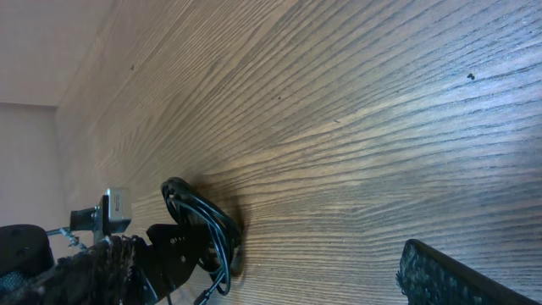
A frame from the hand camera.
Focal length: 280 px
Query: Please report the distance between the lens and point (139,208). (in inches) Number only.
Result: 19.7
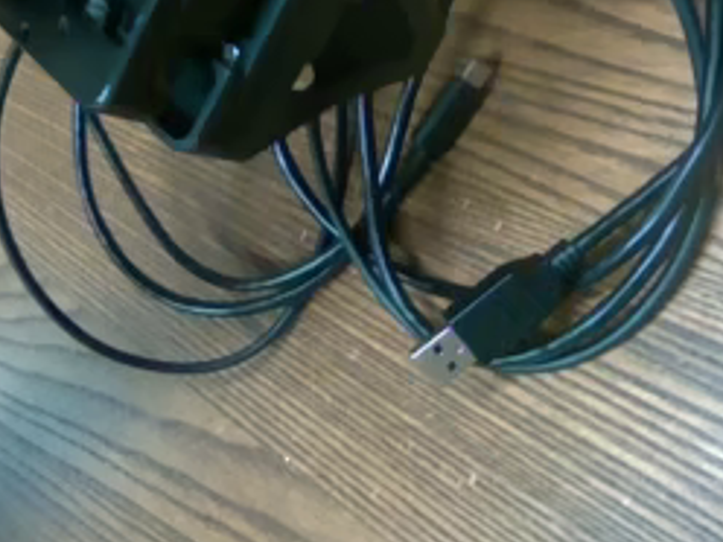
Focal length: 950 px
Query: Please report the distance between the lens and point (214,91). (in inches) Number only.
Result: 7.1
